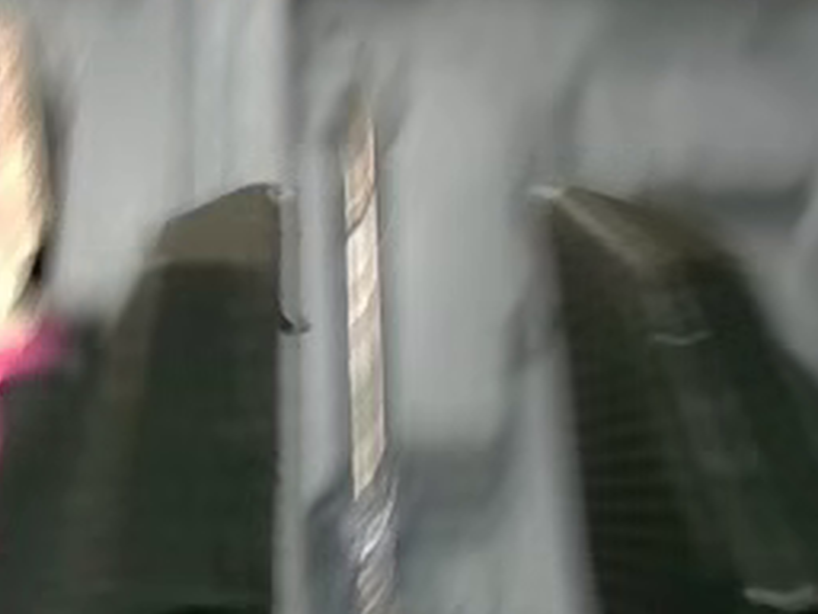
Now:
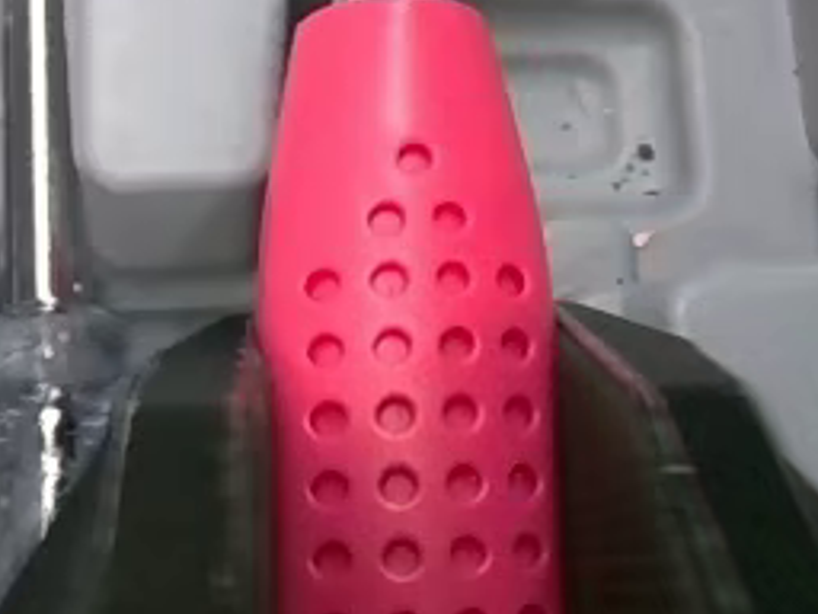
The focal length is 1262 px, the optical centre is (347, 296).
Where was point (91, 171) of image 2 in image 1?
[398, 435]
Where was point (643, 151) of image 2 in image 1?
hidden
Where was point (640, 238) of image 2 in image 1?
hidden
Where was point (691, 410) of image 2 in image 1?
on the gripper
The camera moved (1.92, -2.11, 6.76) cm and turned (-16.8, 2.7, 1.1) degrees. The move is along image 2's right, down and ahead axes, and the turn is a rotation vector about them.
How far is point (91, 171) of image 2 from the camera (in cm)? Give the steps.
Same point in image 1: (398, 435)
Lens distortion: small
Without the rotation = (398, 435) rotated by (16.8, -2.7, -1.1) degrees = (337, 61)
Disparity in x = 337 - 91 = 246 px
Pixels from centre = 337 - 347 = -10 px
Depth = (focal length · move right - pixels from centre · move ahead) / disparity = (1262 · 1.92 - (-10) · 6.76) / 246 = (2423.04 - (-67.6)) / 246 = 2490.64 / 246 = 10.1 cm
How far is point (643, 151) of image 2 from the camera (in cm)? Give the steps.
Same point in image 1: hidden, so can't triangulate
Depth by eye ≈ 10.6 cm
